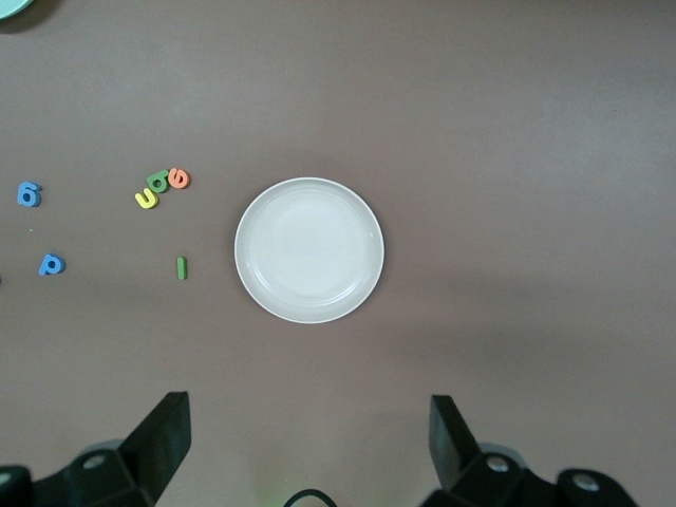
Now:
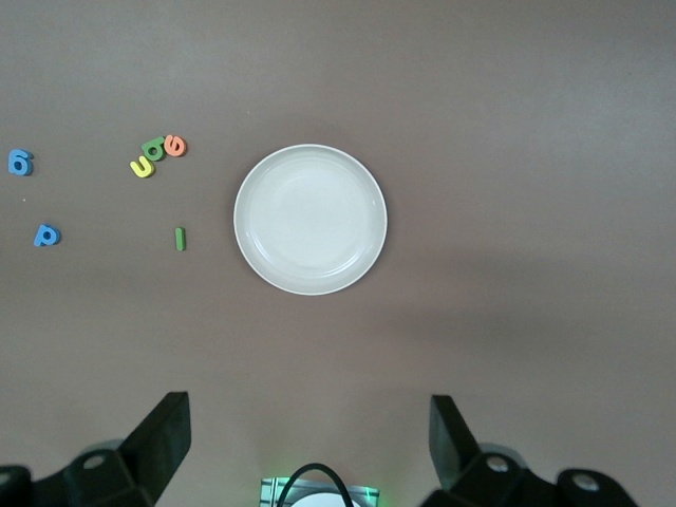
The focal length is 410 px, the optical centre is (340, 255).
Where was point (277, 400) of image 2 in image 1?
[275, 429]
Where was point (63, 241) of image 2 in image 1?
[67, 270]
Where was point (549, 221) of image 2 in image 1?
[542, 250]
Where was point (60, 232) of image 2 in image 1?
[65, 262]
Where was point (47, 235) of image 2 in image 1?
[51, 264]
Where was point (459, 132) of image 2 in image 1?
[453, 165]
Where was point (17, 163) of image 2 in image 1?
[26, 194]
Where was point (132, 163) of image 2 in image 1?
[137, 194]
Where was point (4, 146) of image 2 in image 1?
[15, 179]
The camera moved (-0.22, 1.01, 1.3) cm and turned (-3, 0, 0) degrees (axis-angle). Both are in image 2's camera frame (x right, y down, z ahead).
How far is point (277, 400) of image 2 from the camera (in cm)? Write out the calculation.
In image 1: (275, 429)
Lens distortion: small
Without the rotation = (275, 429) rotated by (3, 0, 0) degrees = (276, 404)
Shift in y = 404 - 400 = 4 px, too small to triangulate
Depth by eye ~ 63.1 cm
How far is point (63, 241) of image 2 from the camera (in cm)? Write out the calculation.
In image 1: (67, 270)
Lens distortion: small
Without the rotation = (67, 270) rotated by (3, 0, 0) degrees = (67, 249)
Shift in y = 249 - 241 = 8 px, too small to triangulate
Depth by eye ~ 56.6 cm
